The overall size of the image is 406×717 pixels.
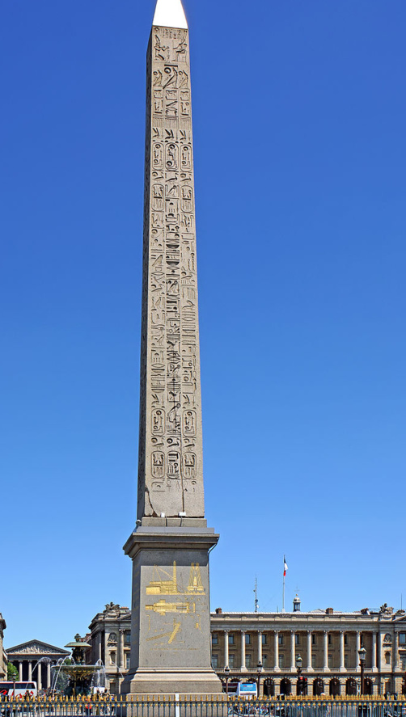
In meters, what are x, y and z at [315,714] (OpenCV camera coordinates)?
(2.69, 8.47, 23.65)

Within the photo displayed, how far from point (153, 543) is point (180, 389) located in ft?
11.7

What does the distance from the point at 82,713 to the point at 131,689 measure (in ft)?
6.13

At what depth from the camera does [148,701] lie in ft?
65.4

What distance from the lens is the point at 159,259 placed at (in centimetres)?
2376

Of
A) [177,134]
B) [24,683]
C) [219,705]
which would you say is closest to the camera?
[219,705]

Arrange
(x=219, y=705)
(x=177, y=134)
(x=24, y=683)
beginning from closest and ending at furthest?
(x=219, y=705)
(x=177, y=134)
(x=24, y=683)

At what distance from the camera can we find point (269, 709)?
22.3 m

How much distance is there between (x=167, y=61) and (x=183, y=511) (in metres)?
11.7

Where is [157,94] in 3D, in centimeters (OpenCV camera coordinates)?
(-117, -677, 2517)

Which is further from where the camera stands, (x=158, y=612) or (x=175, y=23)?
(x=175, y=23)

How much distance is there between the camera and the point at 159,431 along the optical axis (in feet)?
73.6

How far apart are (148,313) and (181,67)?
6.89 meters

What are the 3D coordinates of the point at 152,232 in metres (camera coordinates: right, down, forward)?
(-1.23, -3.07, 24.00)

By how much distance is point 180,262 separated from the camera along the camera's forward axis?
23.8 metres

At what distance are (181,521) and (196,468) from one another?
50.3 inches

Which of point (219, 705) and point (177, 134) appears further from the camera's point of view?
point (177, 134)

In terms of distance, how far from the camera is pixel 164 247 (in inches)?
941

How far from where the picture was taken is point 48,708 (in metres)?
22.3

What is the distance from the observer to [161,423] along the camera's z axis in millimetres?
22505

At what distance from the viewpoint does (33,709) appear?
75.4 feet

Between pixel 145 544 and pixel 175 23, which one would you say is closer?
pixel 145 544

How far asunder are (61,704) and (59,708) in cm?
150
